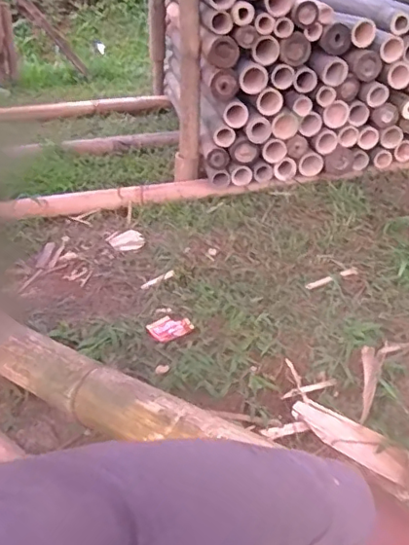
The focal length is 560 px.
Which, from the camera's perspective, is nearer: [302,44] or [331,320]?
[331,320]

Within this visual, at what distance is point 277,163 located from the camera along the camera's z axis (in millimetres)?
1724

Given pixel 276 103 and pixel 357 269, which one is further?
pixel 276 103

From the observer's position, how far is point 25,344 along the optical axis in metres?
1.046

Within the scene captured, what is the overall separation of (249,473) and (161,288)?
97.8 centimetres

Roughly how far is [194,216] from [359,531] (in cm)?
127.0

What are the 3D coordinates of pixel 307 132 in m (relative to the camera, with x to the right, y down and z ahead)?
(0.319, -0.433, 1.696)

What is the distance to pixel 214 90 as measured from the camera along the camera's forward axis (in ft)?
5.273

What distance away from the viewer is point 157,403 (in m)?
0.869

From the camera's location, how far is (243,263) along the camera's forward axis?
1.446 meters

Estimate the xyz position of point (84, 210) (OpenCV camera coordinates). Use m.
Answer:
(-0.369, -0.192, 1.740)

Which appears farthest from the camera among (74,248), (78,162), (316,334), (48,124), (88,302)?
(48,124)

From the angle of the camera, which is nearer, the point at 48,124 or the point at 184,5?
the point at 184,5

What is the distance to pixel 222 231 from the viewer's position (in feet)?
5.251

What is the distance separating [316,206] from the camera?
1.696 meters

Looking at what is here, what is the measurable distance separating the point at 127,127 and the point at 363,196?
1379 millimetres

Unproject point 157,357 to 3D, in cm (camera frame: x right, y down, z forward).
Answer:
(-9.6, 17.3, 118.0)

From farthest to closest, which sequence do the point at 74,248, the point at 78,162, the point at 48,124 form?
the point at 48,124, the point at 78,162, the point at 74,248

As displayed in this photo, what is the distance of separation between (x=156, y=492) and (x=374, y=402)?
29.78 inches

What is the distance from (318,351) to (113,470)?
87.6 centimetres

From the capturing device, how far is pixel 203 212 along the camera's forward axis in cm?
169.7

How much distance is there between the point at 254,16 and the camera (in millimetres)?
1496

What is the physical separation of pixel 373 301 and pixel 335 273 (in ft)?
0.426
